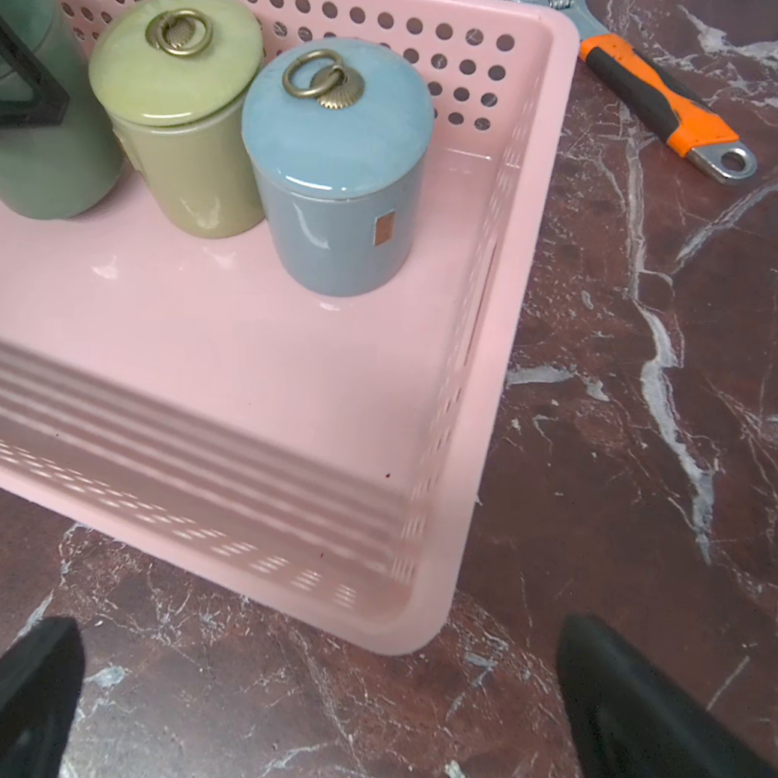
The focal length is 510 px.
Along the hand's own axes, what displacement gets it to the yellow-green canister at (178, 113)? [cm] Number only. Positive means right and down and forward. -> (-6.1, -7.7, 17.2)
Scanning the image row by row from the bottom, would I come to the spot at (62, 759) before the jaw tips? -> yes
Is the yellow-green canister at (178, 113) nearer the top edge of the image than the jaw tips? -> yes
